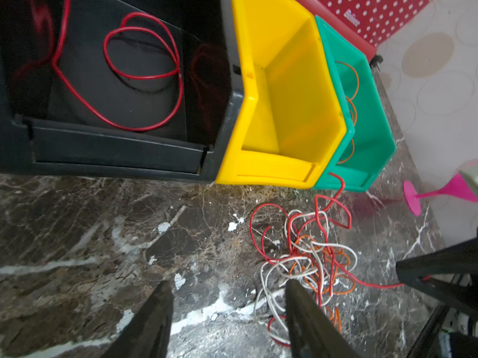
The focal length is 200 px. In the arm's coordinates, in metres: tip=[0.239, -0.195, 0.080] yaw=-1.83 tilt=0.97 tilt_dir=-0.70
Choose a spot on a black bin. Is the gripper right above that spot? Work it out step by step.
Black bin: pixel (45, 135)
Spot straight below the gripper: (178, 281)
Error right in the image ≈ -0.087 m
Error up in the image ≈ 0.066 m
Image right, in the arm's axes = (cos(yaw), sin(yaw)) = (cos(-1.83), sin(-1.83)) = (-0.256, -0.967)
Image up, in the arm's axes = (-sin(yaw), cos(yaw)) = (0.967, -0.256)
Move = error right × image right + error up × image up = -0.087 × (-0.256, -0.967) + 0.066 × (0.967, -0.256) = (0.086, 0.067) m
Target = tip + move = (0.239, -0.195) + (0.086, 0.067) = (0.325, -0.128) m
Distance to move = √(0.086² + 0.067²) = 0.109 m
Lined up (within 0.02 m)? 0.109 ≥ 0.02, so no
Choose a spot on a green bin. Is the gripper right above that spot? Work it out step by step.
Green bin: pixel (374, 141)
Spot straight below the gripper: (178, 281)
Error right in the image ≈ 0.235 m
Error up in the image ≈ 0.153 m
Image right, in the arm's axes = (cos(yaw), sin(yaw)) = (cos(-1.83), sin(-1.83)) = (-0.256, -0.967)
Image up, in the arm's axes = (-sin(yaw), cos(yaw)) = (0.967, -0.256)
Move = error right × image right + error up × image up = 0.235 × (-0.256, -0.967) + 0.153 × (0.967, -0.256) = (0.088, -0.266) m
Target = tip + move = (0.239, -0.195) + (0.088, -0.266) = (0.327, -0.461) m
Distance to move = √(0.088² + (-0.266)²) = 0.280 m
Lined up (within 0.02 m)? 0.280 ≥ 0.02, so no
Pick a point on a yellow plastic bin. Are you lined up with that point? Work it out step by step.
Yellow plastic bin: pixel (288, 134)
Spot straight below the gripper: (178, 281)
Error right in the image ≈ 0.115 m
Error up in the image ≈ 0.145 m
Image right, in the arm's axes = (cos(yaw), sin(yaw)) = (cos(-1.83), sin(-1.83)) = (-0.256, -0.967)
Image up, in the arm's axes = (-sin(yaw), cos(yaw)) = (0.967, -0.256)
Move = error right × image right + error up × image up = 0.115 × (-0.256, -0.967) + 0.145 × (0.967, -0.256) = (0.111, -0.148) m
Target = tip + move = (0.239, -0.195) + (0.111, -0.148) = (0.350, -0.343) m
Distance to move = √(0.111² + (-0.148)²) = 0.185 m
Lined up (within 0.02 m)? 0.185 ≥ 0.02, so no
